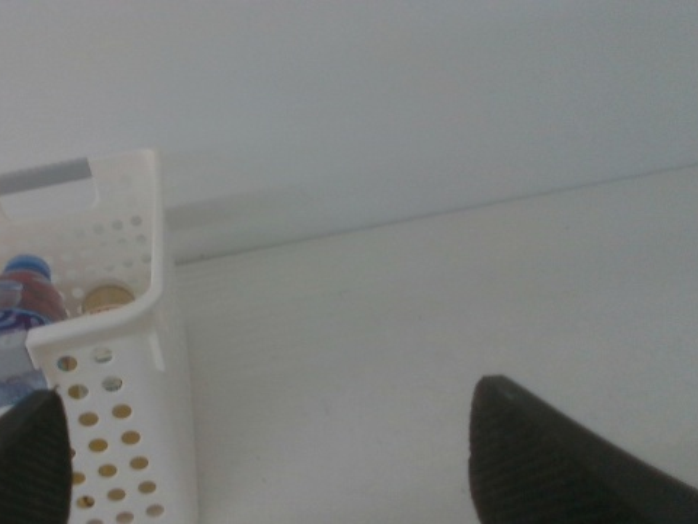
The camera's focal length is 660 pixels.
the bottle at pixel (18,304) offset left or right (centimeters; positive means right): -14.5
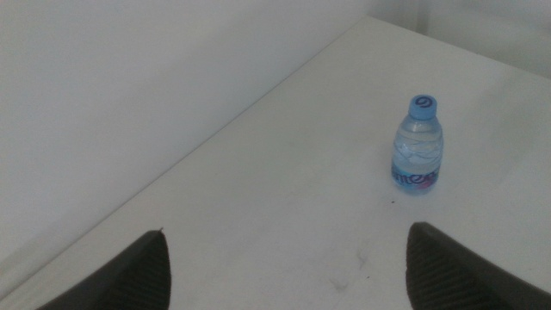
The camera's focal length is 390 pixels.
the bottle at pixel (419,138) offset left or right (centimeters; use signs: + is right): +17.5
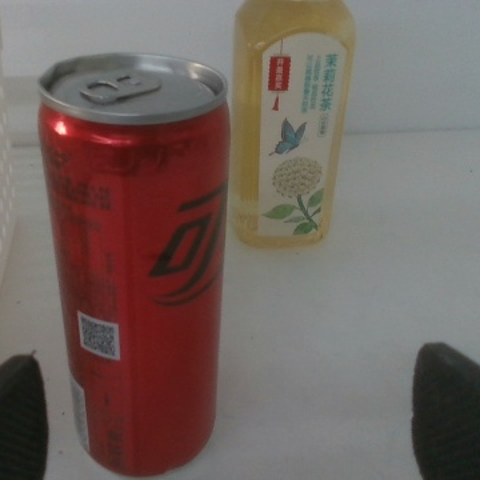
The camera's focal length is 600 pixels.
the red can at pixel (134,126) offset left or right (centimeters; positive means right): -2.3
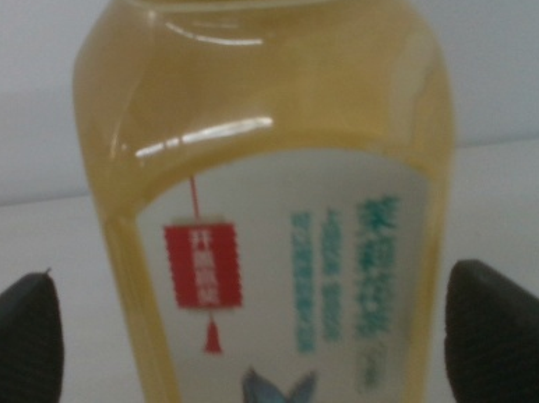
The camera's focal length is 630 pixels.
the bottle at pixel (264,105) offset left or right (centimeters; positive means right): +1.2
